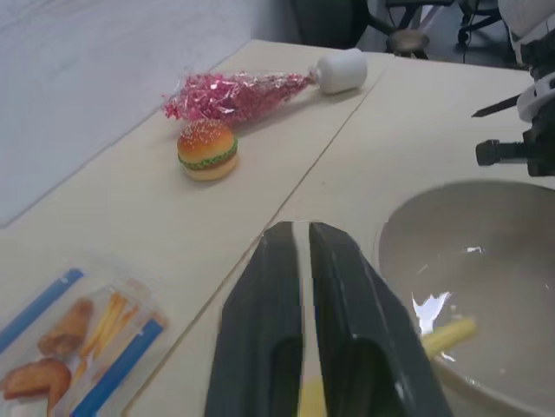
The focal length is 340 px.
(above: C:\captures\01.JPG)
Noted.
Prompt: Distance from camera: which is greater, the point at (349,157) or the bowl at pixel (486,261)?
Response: the point at (349,157)

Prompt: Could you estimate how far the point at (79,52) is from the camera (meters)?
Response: 0.544 m

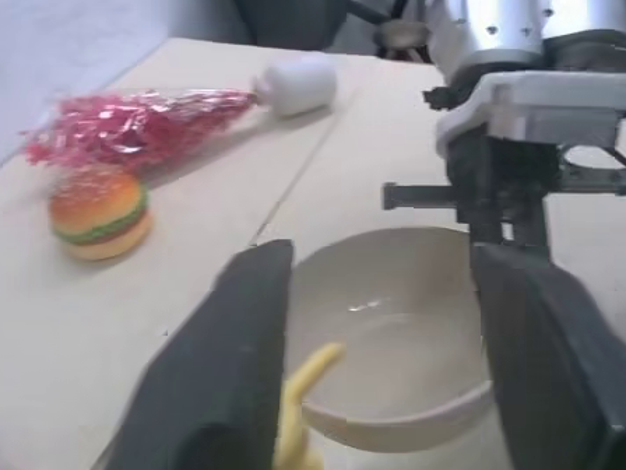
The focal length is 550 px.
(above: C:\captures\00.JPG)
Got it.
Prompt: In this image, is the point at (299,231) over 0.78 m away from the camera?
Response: no

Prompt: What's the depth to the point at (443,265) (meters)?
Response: 0.261 m

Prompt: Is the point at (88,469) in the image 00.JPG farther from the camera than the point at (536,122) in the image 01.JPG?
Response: yes

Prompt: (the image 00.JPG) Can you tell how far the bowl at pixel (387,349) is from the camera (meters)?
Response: 0.276 m

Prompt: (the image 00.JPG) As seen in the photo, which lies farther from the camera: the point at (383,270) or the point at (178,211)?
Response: the point at (178,211)

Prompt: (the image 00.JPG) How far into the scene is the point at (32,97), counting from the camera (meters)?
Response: 0.716 m

